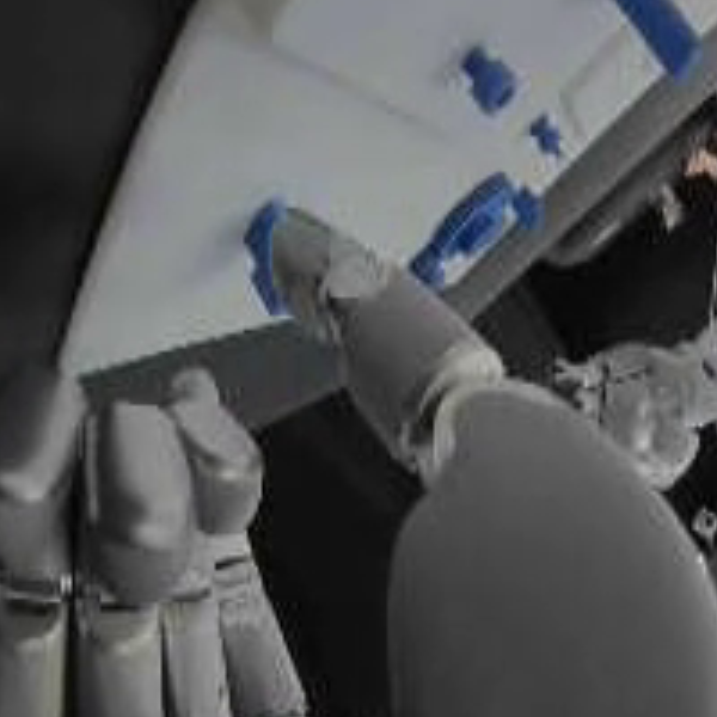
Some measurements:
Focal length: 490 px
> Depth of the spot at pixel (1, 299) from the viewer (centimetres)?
The z-distance from the camera to the spot at pixel (1, 299) is 10.7 cm.
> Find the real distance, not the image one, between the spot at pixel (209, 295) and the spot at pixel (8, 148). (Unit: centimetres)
The direct distance between the spot at pixel (209, 295) and the spot at pixel (8, 148) works out to 9.7 cm.
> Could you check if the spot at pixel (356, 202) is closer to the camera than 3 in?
no
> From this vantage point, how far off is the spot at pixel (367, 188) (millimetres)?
Measured from the camera, the spot at pixel (367, 188) is 195 mm away.
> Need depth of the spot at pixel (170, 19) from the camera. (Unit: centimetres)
The camera is separated from the spot at pixel (170, 19) by 9.1 cm.
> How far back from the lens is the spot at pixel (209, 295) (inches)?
The range from the camera to the spot at pixel (209, 295) is 6.9 in.
